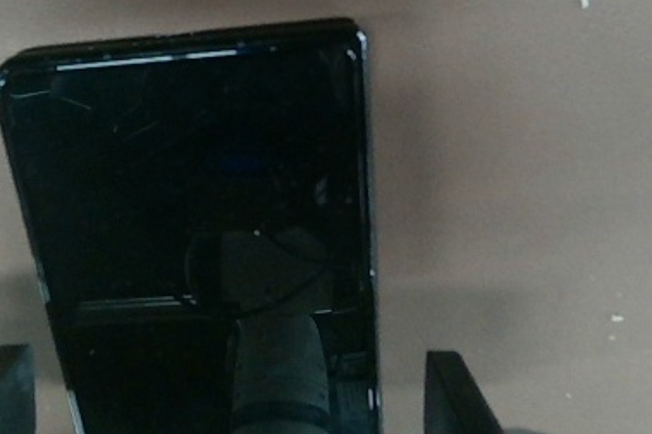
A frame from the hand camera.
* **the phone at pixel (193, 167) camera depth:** 13 centimeters.
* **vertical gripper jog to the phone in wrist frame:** Up: 5 centimeters.
